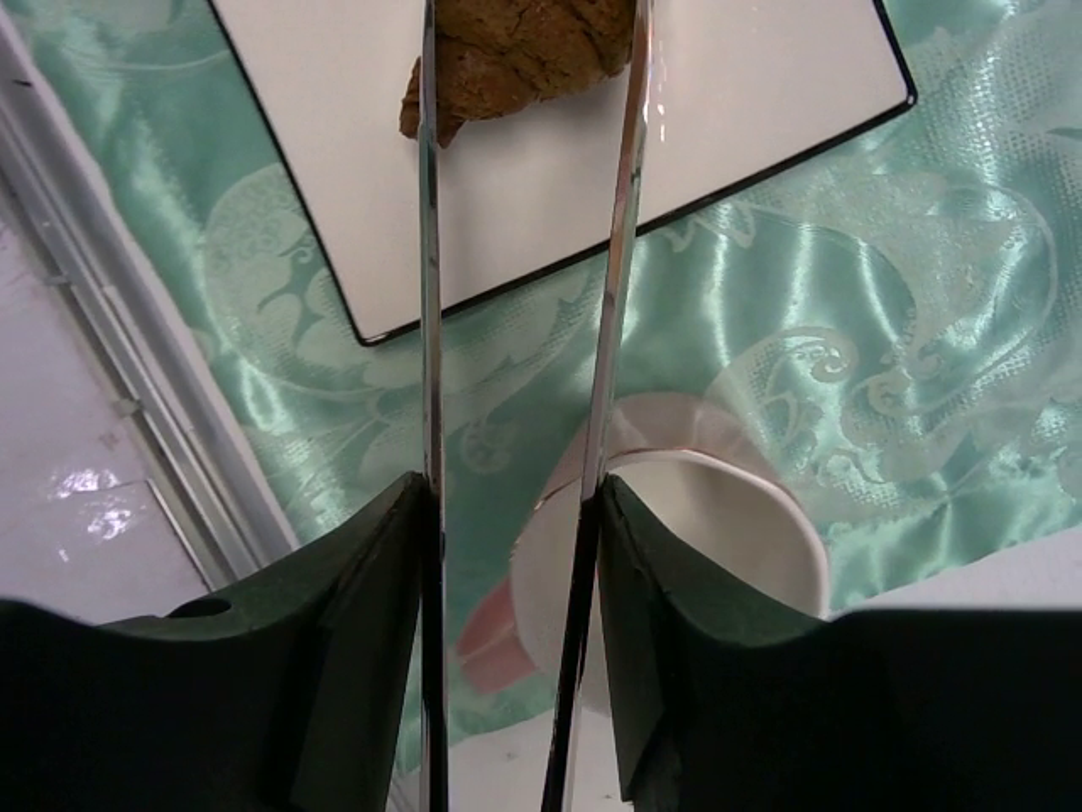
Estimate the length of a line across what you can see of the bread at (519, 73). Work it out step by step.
True size ≈ 5.9 cm
Edge pixels: (437, 73), (617, 73)
Apparent size = 617 − 437 = 180 px
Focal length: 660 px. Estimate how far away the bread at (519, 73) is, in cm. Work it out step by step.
Depth = focal length × true size ÷ apparent size = 660 × 5.9 ÷ 180 = 21.6 cm
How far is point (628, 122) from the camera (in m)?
0.23
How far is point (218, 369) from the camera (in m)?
0.29
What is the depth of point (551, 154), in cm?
24.3
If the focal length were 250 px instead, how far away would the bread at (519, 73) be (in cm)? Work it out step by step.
Depth = focal length × true size ÷ apparent size = 250 × 5.9 ÷ 180 = 8.2 cm
